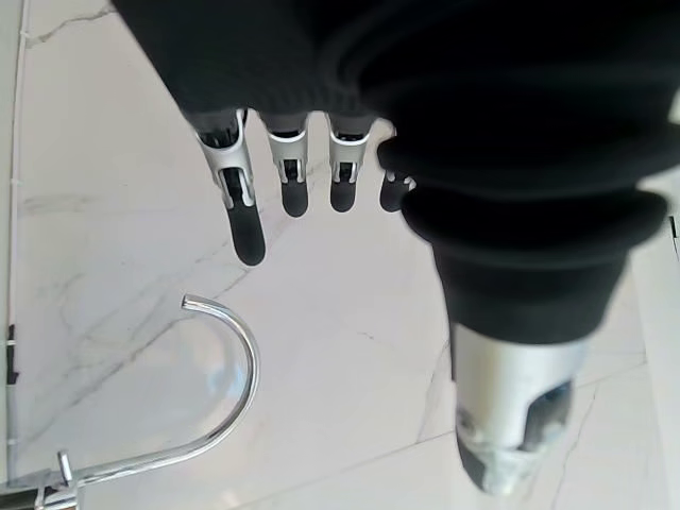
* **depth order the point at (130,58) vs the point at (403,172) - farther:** point at (130,58)
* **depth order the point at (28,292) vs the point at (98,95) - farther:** point at (98,95)
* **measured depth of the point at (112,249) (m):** 0.501
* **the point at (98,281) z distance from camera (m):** 0.488
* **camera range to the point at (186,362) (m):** 0.527
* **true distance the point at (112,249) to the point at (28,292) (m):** 0.115
